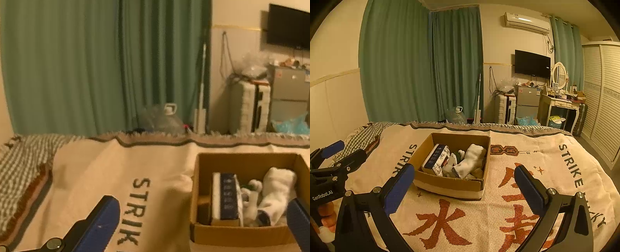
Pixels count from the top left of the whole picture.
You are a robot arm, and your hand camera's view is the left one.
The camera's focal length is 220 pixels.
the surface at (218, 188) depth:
351 millimetres.
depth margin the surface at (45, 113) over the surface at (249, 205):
714 millimetres.
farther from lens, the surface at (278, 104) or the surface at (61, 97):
The surface at (278, 104).
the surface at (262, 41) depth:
1877 millimetres.
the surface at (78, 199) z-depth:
411 millimetres.
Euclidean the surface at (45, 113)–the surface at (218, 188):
1000 millimetres.
